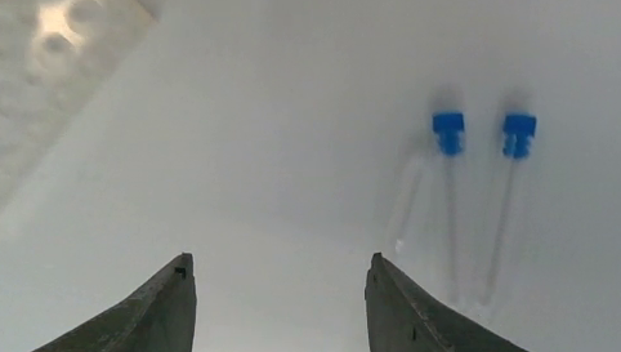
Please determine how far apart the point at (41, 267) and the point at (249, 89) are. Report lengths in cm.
As the crow flies, the point at (41, 267) to the point at (249, 89) is 12.3 cm.

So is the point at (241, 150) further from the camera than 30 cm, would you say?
No

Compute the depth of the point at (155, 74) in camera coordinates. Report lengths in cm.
The camera is separated from the point at (155, 74) by 24.7 cm.

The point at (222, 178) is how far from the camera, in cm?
Measured from the camera, the point at (222, 178) is 24.2 cm away.

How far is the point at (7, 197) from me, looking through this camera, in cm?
Relative to the camera, the point at (7, 197) sits at a depth of 24.6 cm.

